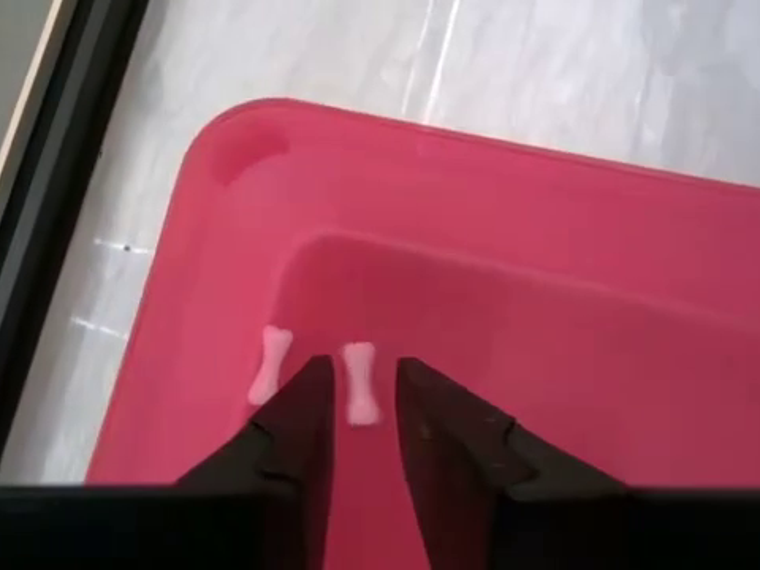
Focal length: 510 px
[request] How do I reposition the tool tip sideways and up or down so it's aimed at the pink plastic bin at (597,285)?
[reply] Shift 7.1cm to the right and 0.6cm up.
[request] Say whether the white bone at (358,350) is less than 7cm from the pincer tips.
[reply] Yes
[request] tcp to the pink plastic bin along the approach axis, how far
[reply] Approximately 4.4cm.
